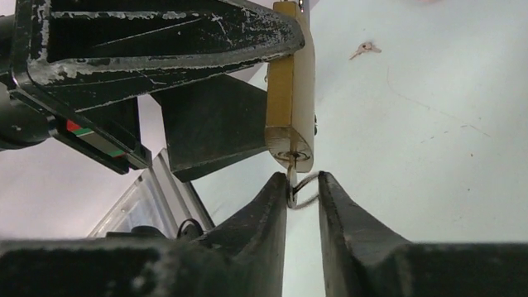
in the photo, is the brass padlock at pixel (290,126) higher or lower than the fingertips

Higher.

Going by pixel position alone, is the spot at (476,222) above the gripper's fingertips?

Nope.

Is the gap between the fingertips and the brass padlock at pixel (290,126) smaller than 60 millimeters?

Yep.

